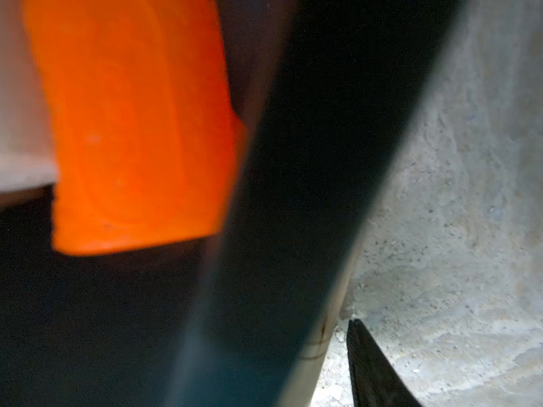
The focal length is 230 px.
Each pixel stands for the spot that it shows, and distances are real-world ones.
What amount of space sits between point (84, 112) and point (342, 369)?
0.426 feet

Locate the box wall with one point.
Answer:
(301,176)

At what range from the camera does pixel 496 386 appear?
0.324ft

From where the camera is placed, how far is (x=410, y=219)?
8.3 centimetres

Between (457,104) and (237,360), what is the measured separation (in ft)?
0.353

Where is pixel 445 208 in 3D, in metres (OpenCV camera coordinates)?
(0.067, 0.002, 0.080)

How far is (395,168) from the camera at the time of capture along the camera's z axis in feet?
0.259

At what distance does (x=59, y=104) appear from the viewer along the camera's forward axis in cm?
5.7

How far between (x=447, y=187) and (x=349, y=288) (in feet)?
0.176

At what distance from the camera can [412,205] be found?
8.2cm

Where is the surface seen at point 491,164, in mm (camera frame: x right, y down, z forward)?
(81, -13, 74)

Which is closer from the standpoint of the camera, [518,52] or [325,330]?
[518,52]

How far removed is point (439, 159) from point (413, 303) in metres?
0.057

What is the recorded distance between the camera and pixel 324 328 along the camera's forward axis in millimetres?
99

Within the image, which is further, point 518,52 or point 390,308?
point 390,308

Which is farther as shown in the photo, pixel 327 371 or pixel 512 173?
pixel 327 371

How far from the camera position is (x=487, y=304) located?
88 mm

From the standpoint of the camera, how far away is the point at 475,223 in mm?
80
